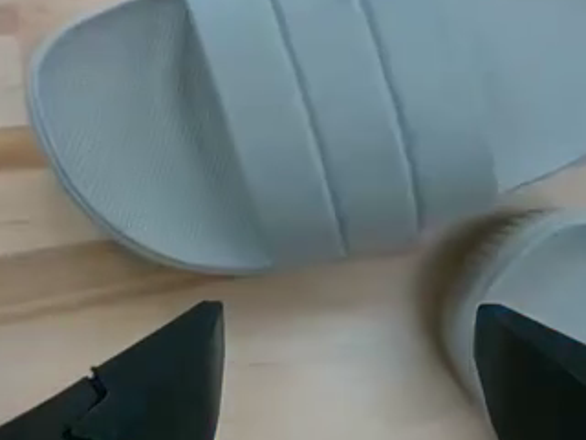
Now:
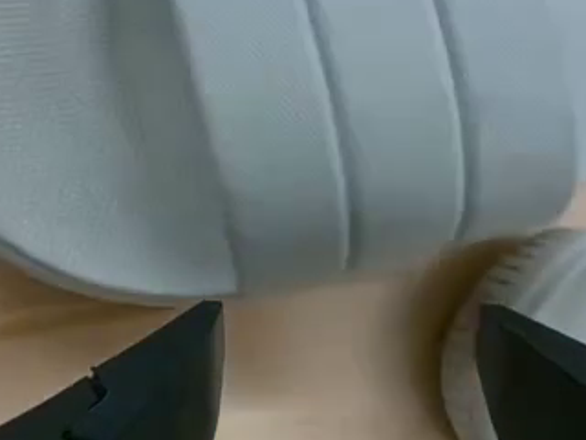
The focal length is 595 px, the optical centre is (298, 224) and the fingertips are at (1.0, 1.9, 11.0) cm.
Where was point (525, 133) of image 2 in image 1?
[449, 154]
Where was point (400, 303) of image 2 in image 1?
[412, 266]
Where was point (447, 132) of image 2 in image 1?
[395, 157]
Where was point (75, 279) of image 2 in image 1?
[171, 259]
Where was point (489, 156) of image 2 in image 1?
[426, 175]
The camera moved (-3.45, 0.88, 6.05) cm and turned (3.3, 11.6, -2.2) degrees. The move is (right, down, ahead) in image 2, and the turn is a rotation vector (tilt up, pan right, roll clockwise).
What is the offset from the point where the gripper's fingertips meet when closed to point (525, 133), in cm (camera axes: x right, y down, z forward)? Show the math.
In image 1: (449, 154)
Lens distortion: small
With the camera's turn undone = (449, 154) rotated by (-3.3, -11.6, 2.2) degrees = (327, 194)
Parallax in x = 327 - 525 = -198 px
Pixels from centre = 327 - 298 = 29 px
Depth = (focal length * move right - pixels from centre * move ahead) / parallax = (595 * (-3.45) - 29 * 6.05) / (-198) = (-2052.75 - 175.45) / (-198) = -2228.2 / (-198) = 11.3 cm
Right of the camera = (x - centre x) * depth / focal length = (525 - 298) * 11.3 / 595 = 4.3 cm
Down from the camera = (y - centre y) * depth / focal length = (133 - 224) * 11.3 / 595 = -1.7 cm
Offset = (right, down, depth) - fingertips = (4.3, -1.7, 11.3) - (1.0, 1.9, 11.0) = (3.3, -3.6, 0.3) cm
If I closed now, would that point be between the fingertips? no
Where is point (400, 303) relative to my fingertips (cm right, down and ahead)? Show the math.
In image 1: (412, 266)
Lens distortion: small
With the camera's turn undone = (412, 266) rotated by (-3.3, -11.6, 2.2) degrees = (288, 302)
Parallax in x = 288 - 400 = -112 px
Pixels from centre = 288 - 298 = -10 px
Depth = (focal length * move right - pixels from centre * move ahead) / parallax = (595 * (-3.45) - (-10) * 6.05) / (-112) = (-2052.75 - (-60.5)) / (-112) = -1992.25 / (-112) = 17.8 cm
Right of the camera = (x - centre x) * depth / focal length = (400 - 298) * 17.8 / 595 = 3.1 cm
Down from the camera = (y - centre y) * depth / focal length = (303 - 224) * 17.8 / 595 = 2.4 cm
Offset = (right, down, depth) - fingertips = (3.1, 2.4, 17.8) - (1.0, 1.9, 11.0) = (2.1, 0.5, 6.8) cm
If I closed now, would that point be between the fingertips? no
